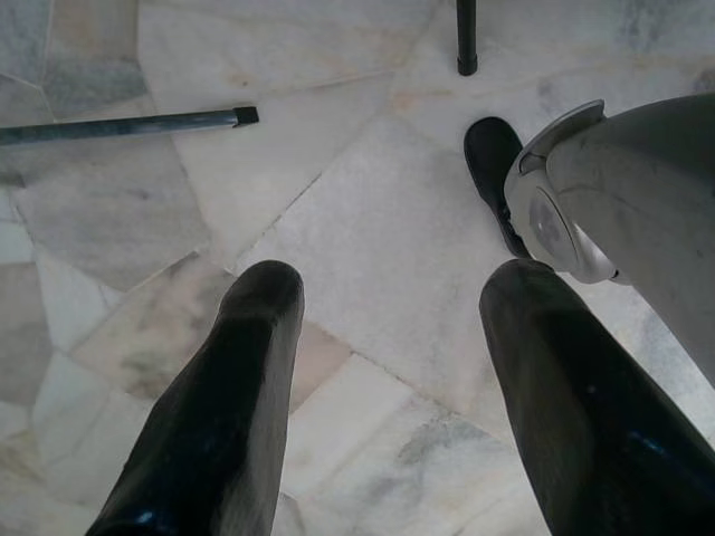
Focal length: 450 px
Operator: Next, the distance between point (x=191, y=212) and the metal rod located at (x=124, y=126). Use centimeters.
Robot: Around 17.4 cm
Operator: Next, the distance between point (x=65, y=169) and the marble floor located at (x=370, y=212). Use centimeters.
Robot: Around 46.4 cm
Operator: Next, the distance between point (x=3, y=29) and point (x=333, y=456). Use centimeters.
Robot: Around 78.5 cm
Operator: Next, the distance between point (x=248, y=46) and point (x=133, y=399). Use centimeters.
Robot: Around 58.8 cm
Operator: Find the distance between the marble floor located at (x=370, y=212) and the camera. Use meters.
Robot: Around 0.608 m
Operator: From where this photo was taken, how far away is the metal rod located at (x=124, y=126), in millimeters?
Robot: Around 488 mm
